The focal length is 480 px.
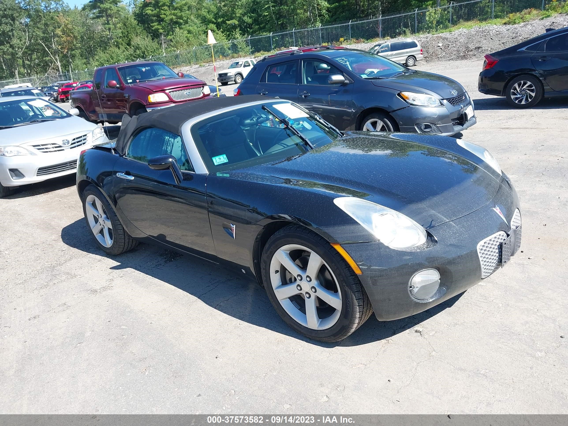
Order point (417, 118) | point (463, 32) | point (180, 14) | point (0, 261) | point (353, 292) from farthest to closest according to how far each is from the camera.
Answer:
point (180, 14) > point (463, 32) > point (417, 118) > point (0, 261) > point (353, 292)

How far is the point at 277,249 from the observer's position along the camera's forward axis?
3.16m

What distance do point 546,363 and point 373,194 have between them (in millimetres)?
1367

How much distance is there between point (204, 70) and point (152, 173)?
43.3m

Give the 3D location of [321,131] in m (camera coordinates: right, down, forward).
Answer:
(0.35, -0.76, 4.49)

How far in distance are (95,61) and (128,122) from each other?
73.3 meters

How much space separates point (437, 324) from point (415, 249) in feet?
2.41

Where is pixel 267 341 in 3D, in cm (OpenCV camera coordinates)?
(-11, 87, 327)

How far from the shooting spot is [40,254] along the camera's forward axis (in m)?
5.42

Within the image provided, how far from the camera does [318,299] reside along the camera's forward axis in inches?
123

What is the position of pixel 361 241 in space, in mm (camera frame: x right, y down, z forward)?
(448, 162, 2779)

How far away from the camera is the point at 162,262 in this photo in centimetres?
479

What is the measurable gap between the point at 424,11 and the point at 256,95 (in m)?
35.4

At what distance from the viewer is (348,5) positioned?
53.3m

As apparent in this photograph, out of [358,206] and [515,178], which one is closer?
[358,206]

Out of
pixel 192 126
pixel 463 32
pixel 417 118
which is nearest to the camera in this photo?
pixel 192 126

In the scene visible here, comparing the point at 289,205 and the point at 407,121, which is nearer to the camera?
the point at 289,205

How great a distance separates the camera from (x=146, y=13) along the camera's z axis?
74.7m

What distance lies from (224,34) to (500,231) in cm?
6321

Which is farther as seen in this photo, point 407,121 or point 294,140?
point 407,121

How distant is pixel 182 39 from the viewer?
59.1 metres

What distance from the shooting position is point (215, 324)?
11.7 feet

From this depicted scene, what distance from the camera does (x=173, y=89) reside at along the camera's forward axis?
1145 centimetres
